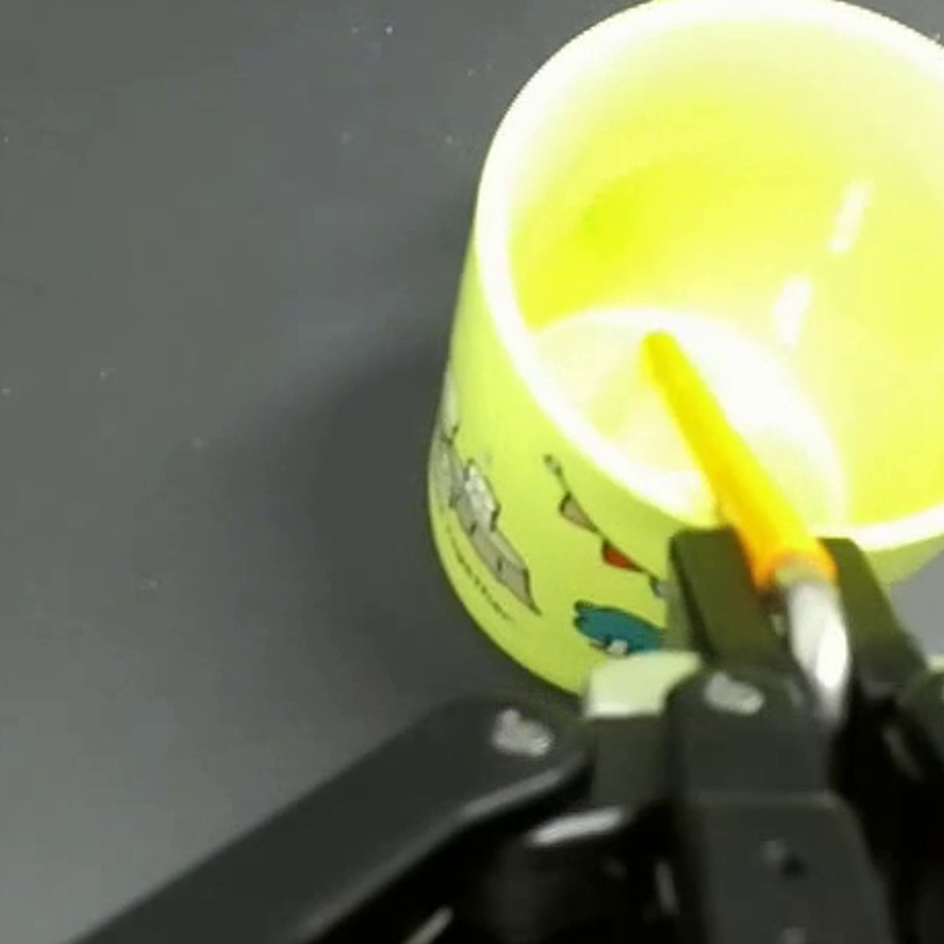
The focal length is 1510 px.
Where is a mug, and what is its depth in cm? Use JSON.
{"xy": [774, 190], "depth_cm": 24.2}
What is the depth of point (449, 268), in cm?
30.9
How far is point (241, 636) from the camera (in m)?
0.276
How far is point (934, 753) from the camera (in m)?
0.121
